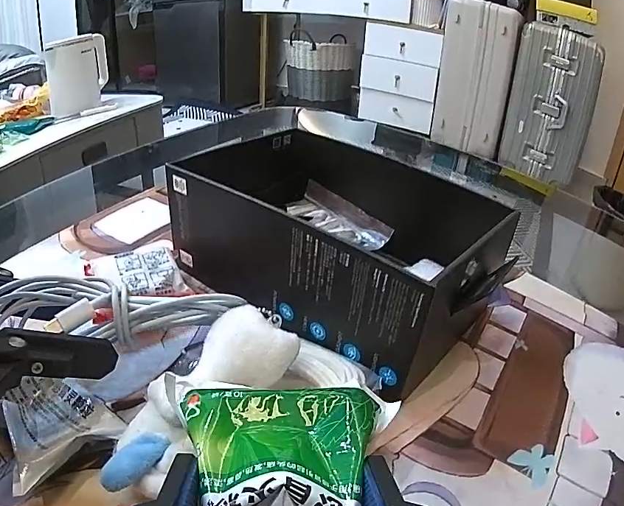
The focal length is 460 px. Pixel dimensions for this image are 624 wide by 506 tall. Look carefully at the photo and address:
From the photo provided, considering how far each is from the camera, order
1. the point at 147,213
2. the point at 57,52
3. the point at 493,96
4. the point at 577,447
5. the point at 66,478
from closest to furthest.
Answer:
the point at 66,478 < the point at 577,447 < the point at 147,213 < the point at 57,52 < the point at 493,96

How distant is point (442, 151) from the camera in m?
0.590

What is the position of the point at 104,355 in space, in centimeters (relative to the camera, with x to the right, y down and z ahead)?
(-8.8, 4.1, 17.5)

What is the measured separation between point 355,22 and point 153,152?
2104 millimetres

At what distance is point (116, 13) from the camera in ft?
8.001

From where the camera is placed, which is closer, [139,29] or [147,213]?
[147,213]

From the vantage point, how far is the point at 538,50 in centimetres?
150.4

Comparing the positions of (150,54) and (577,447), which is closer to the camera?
(577,447)

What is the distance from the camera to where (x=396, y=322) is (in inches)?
7.40

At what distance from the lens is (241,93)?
237.6 centimetres

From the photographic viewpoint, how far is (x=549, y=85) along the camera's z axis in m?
1.539

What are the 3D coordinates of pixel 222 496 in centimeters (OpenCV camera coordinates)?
(-2.1, 5.6, 9.2)

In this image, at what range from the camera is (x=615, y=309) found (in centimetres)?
32.2

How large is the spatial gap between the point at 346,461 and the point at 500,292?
0.793 ft

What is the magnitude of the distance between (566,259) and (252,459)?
39.5 centimetres

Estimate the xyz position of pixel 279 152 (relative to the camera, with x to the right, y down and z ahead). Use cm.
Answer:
(-2.3, -7.6, 33.1)

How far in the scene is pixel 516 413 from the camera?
8.32 inches

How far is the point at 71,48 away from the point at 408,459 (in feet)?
3.985

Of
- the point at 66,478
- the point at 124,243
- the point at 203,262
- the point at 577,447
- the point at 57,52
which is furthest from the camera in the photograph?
the point at 57,52

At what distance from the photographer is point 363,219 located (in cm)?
32.2

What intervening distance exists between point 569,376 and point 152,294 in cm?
25.2

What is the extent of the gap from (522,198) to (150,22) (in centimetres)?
258.3

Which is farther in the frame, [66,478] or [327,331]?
[327,331]
